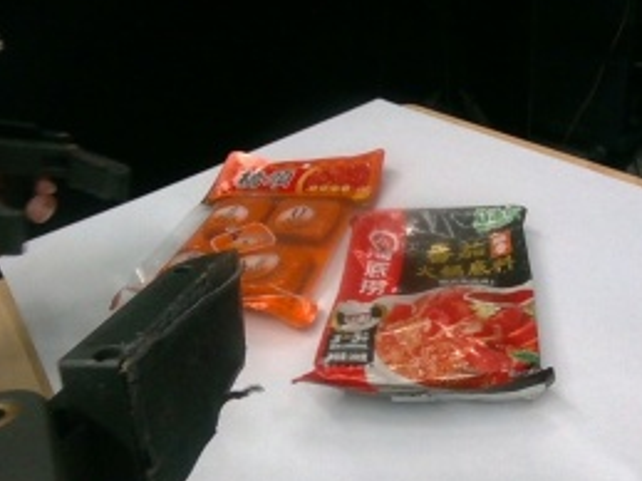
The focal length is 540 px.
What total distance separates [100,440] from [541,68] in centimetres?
168.6

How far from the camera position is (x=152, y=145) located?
1220 mm

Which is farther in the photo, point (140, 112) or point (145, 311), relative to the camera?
point (140, 112)

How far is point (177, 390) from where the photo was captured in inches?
3.02

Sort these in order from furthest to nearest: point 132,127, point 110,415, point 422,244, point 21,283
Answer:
point 132,127 → point 21,283 → point 422,244 → point 110,415

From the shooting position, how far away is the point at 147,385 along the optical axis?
0.070m

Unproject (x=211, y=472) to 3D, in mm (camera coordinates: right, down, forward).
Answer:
(-63, 137, 325)

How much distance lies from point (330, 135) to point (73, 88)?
2.104 ft

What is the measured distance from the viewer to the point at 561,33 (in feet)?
4.760

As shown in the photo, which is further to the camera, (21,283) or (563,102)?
(563,102)

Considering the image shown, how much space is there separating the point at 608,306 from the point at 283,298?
238mm

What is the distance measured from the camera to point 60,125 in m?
1.104

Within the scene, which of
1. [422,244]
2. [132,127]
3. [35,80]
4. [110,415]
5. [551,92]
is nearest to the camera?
[110,415]

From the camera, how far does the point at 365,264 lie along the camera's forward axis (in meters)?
0.420

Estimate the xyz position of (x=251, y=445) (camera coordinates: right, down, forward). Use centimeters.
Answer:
(-4.1, 12.5, 33.5)

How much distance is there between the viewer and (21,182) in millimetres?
367

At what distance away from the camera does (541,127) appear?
65.59 inches

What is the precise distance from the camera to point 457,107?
167.0 centimetres

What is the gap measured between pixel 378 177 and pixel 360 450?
30.3 centimetres

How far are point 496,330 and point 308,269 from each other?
176 millimetres

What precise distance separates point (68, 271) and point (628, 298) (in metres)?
0.488

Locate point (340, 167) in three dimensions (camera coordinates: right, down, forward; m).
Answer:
(0.023, -0.078, 0.583)
